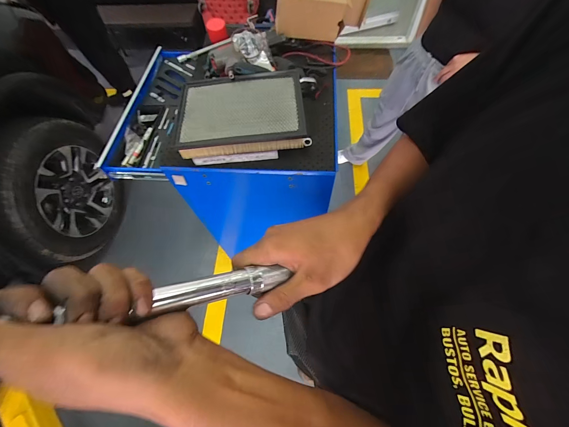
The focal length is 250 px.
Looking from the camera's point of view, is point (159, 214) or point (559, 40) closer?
point (559, 40)

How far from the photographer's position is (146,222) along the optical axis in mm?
1764

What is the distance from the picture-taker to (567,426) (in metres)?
0.134

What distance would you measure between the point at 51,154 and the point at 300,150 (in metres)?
1.352

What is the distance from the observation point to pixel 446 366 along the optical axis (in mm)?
203

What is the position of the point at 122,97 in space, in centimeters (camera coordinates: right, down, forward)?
(-130.1, -93.0, 203.7)

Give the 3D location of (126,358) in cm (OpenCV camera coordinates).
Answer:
(-9.4, 8.6, 15.1)

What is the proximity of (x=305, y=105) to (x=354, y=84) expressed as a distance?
71.91 inches

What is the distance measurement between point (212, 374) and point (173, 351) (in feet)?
0.117

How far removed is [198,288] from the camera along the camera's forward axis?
21.5cm

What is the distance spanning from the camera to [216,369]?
19.3 cm

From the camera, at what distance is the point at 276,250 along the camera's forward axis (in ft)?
0.775

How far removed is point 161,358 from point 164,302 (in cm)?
4.2

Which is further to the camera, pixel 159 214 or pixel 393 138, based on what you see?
pixel 159 214

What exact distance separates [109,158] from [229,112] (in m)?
0.439

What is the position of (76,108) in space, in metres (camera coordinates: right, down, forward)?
(-1.186, -0.596, 1.448)

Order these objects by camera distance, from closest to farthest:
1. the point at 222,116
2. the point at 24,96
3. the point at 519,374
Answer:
1. the point at 519,374
2. the point at 222,116
3. the point at 24,96

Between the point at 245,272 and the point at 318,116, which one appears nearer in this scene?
the point at 245,272

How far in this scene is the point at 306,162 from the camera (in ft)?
2.155

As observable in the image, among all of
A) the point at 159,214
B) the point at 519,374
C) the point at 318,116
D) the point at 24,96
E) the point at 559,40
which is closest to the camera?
the point at 519,374

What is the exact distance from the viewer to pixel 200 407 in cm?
17.1

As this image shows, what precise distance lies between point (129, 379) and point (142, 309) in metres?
0.043

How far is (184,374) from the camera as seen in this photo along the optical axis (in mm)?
174
